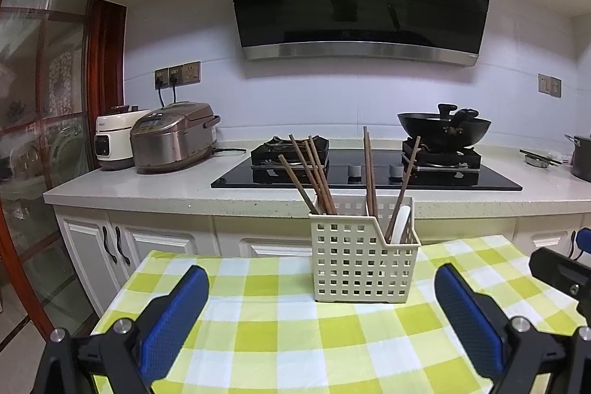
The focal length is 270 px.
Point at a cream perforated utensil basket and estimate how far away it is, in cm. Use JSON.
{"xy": [356, 266], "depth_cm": 36.2}
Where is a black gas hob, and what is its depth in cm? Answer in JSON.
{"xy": [427, 170], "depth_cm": 72.5}
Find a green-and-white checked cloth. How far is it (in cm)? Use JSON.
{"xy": [274, 376], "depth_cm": 26.2}
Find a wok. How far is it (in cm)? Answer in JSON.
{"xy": [445, 131], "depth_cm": 67.3}
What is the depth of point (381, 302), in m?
0.39
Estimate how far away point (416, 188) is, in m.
0.60
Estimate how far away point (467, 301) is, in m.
0.08
